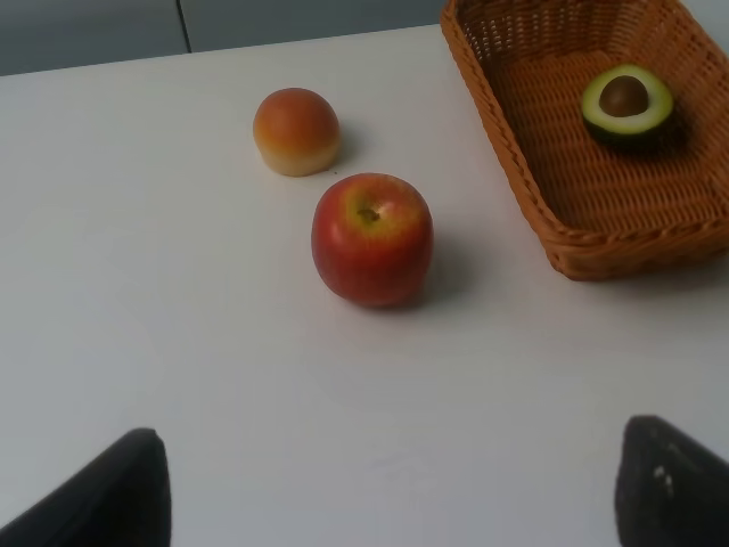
farther item, the small round bun at 296,131 vs the apple at 371,238 = small round bun
the apple at 371,238 measured width (millimetres) = 77
true width of the small round bun at 296,131 (millimetres) = 67
